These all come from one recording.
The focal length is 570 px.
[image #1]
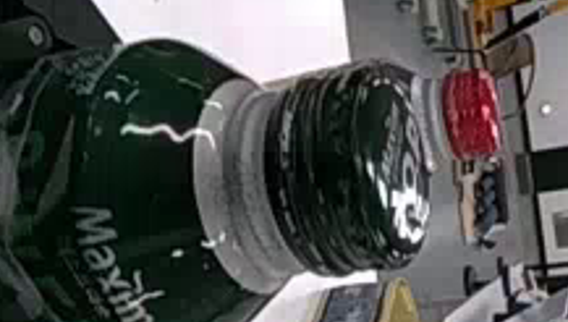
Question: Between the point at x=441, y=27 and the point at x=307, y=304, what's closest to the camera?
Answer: The point at x=307, y=304 sits closer.

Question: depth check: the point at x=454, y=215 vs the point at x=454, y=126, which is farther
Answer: I think the point at x=454, y=215.

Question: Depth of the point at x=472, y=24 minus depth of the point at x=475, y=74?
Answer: 4.90 meters behind.

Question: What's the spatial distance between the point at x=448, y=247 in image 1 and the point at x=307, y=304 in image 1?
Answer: I get 4.09 meters.

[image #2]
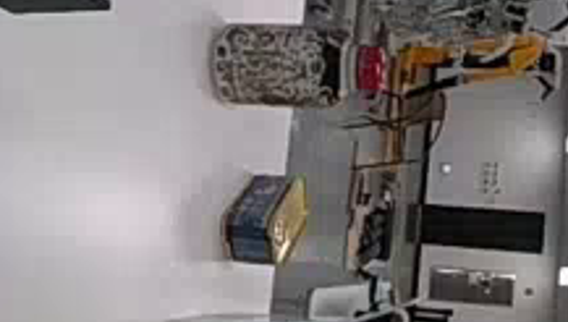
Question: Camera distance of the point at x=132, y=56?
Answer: Around 0.36 meters.

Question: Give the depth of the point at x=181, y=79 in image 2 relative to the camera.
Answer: The depth is 0.42 meters.

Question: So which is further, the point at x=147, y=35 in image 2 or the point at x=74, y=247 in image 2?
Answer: The farther one is the point at x=147, y=35 in image 2.

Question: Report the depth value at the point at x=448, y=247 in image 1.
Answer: Roughly 4.18 meters.

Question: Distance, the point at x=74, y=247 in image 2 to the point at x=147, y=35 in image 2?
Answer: Best guess: 0.14 meters.

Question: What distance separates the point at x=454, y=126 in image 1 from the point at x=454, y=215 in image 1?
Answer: Looks like 4.41 meters.

